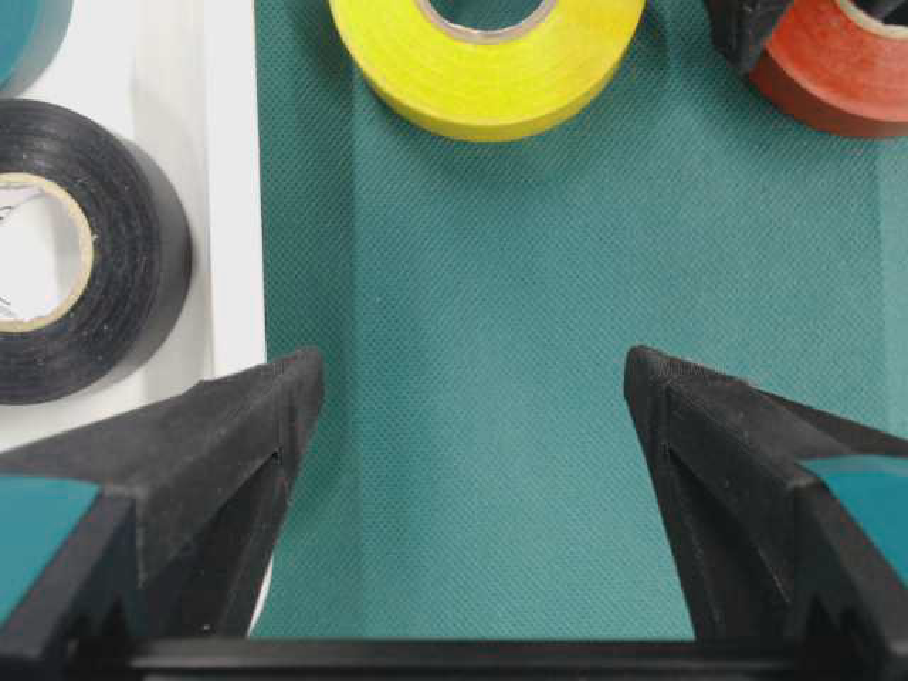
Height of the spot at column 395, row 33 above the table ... 1.9 cm
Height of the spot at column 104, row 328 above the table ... 2.4 cm
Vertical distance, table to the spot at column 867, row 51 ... 2.0 cm
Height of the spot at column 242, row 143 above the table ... 4.2 cm
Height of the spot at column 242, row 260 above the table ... 4.2 cm
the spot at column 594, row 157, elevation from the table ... 0.0 cm
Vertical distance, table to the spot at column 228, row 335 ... 4.3 cm
